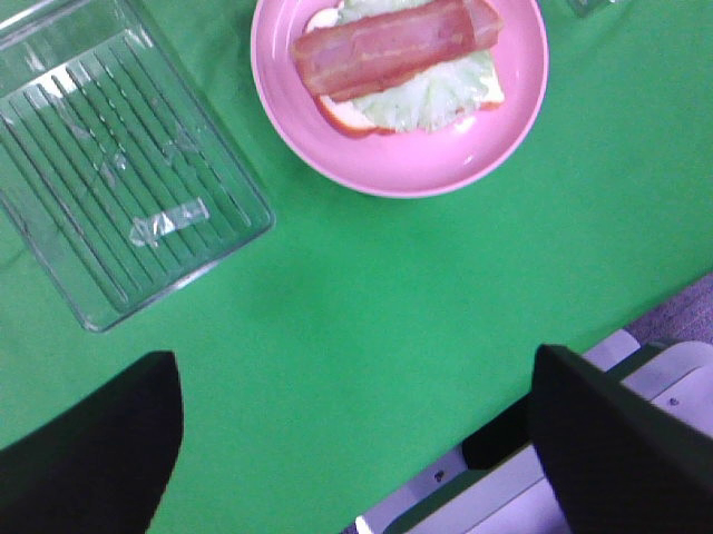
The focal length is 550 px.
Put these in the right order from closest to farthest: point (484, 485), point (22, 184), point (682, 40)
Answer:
1. point (22, 184)
2. point (484, 485)
3. point (682, 40)

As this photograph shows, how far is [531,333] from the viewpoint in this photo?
41.8 cm

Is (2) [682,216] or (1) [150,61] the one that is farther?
(2) [682,216]

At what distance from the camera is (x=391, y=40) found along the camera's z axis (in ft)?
1.251

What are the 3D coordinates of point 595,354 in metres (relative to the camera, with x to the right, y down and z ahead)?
(0.205, 0.095, 0.472)

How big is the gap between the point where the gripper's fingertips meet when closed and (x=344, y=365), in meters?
0.285

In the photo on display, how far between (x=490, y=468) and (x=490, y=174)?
228 mm

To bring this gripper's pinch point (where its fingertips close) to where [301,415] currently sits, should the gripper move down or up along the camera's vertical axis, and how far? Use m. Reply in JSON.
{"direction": "down", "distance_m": 0.092}

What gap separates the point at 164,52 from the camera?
0.394 m

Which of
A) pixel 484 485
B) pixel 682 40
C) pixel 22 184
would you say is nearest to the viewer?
pixel 22 184

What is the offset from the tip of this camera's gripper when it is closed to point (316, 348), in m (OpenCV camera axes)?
(-0.027, 0.045, 0.277)

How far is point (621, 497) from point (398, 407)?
32.7 cm

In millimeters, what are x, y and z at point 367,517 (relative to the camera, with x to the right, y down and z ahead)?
(9, 204, 409)

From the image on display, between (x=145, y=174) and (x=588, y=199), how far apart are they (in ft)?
1.086

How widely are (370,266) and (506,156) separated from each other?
125mm

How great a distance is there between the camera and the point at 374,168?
1.308 feet

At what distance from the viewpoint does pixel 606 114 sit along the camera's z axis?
1.422ft

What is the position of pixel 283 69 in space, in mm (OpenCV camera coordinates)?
(-51, -124, 395)

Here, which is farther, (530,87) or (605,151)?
(605,151)

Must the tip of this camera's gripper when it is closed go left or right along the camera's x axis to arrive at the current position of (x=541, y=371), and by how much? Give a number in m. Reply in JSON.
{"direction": "right", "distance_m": 0.039}

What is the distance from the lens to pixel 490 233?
417mm

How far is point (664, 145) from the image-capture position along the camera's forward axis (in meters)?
0.438

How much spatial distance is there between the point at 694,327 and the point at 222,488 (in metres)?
1.088

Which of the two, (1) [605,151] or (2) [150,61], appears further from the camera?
(1) [605,151]

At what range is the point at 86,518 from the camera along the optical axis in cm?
8.0

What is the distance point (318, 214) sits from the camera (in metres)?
0.403

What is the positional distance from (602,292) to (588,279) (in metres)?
0.014
